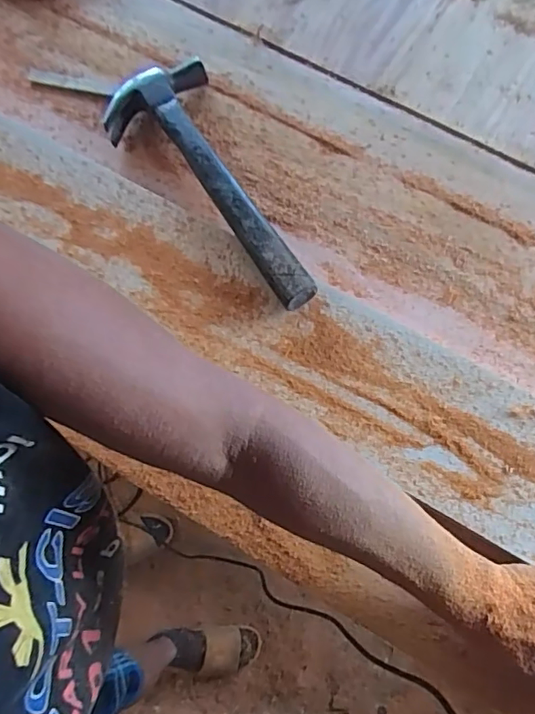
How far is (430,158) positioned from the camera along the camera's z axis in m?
0.587

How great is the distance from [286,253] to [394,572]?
0.301 metres

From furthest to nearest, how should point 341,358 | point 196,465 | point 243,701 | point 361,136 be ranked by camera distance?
point 243,701, point 361,136, point 341,358, point 196,465

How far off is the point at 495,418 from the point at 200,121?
454 millimetres

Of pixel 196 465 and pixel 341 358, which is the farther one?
pixel 341 358

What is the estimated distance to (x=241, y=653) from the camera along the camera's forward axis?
116.1cm

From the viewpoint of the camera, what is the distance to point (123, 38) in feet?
2.242

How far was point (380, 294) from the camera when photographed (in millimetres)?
536

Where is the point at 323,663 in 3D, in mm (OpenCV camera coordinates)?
(137, 730, 1187)

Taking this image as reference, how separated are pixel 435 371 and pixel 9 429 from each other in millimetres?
344

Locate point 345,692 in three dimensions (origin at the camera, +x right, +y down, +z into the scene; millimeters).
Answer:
(185, 792, 1162)

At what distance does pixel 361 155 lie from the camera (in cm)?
59.7

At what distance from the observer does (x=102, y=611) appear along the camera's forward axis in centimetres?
43.5

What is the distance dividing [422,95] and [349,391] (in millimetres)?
377

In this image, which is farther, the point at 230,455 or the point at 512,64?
the point at 512,64

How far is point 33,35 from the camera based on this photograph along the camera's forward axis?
0.693 m

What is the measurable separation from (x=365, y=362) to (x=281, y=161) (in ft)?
0.837

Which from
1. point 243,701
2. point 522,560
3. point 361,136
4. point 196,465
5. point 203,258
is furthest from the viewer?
point 243,701

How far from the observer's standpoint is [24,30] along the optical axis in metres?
0.699

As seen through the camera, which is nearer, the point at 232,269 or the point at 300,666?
the point at 232,269

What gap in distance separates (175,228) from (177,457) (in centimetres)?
30.4

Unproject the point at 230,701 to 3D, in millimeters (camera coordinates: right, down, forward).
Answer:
(-80, 784, 1156)

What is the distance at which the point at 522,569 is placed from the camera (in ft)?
1.281
